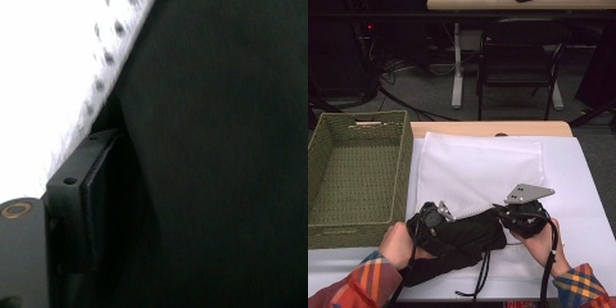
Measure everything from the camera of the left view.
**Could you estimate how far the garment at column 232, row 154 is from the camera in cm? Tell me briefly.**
The camera is 7.1 cm from the garment at column 232, row 154.

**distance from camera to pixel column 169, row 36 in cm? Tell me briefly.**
Approximately 7.8 cm.

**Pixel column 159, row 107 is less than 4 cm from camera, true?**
no

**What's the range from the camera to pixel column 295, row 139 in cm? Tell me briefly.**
The camera is 6.8 cm from pixel column 295, row 139.

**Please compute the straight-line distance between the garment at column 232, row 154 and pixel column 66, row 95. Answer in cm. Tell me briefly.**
9.7 cm

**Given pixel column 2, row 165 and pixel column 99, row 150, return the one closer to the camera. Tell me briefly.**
Pixel column 99, row 150 is closest.

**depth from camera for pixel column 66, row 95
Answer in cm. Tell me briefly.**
I'd estimate 14.5 cm.

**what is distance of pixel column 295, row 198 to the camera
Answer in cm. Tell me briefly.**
I'd estimate 6.8 cm.

